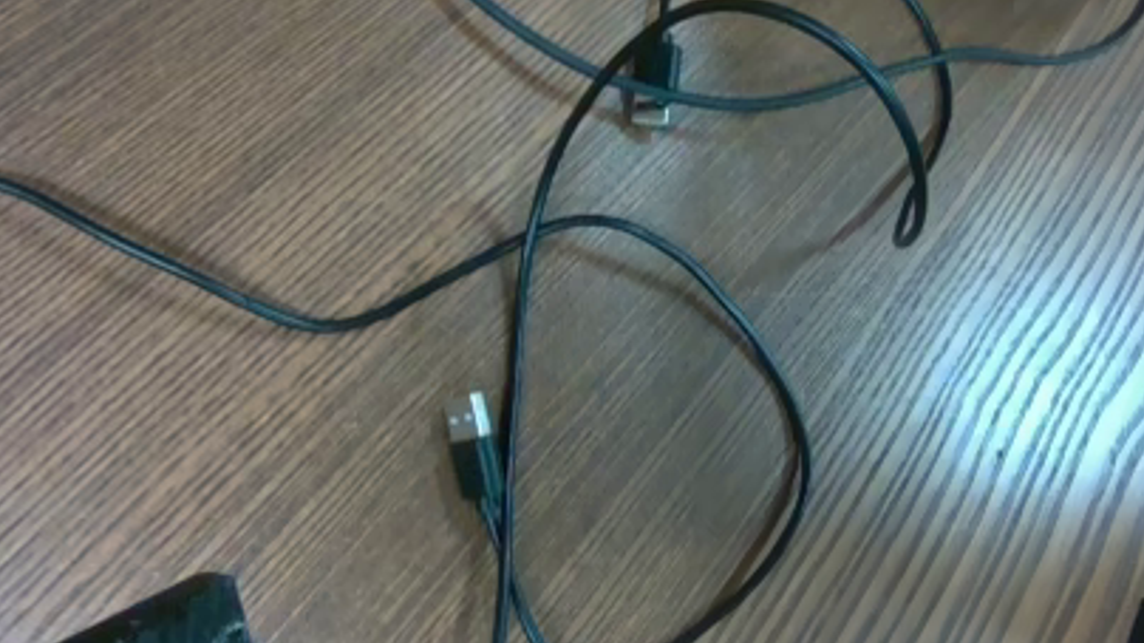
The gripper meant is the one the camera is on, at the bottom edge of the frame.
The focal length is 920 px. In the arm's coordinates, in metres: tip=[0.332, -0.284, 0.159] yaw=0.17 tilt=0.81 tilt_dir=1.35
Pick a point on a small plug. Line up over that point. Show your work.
Small plug: at (661, 58)
Spot straight below the gripper: (454, 590)
Gap right in the picture ~ 0.054 m
Gap up in the picture ~ 0.171 m
Picture right, in the arm's axes = (cos(yaw), sin(yaw)) = (cos(0.17), sin(0.17)) = (0.986, 0.169)
Picture up, in the arm's axes = (-sin(yaw), cos(yaw)) = (-0.169, 0.986)
Move = gap right * picture right + gap up * picture up = 0.054 * (0.986, 0.169) + 0.171 * (-0.169, 0.986) = (0.024, 0.178) m
Goal = tip + move = (0.332, -0.284) + (0.024, 0.178) = (0.356, -0.106) m
Distance to move = sqrt(0.024**2 + 0.178**2) = 0.180 m
Already lined up (within 0.02 m)? 0.180 >= 0.02, so no
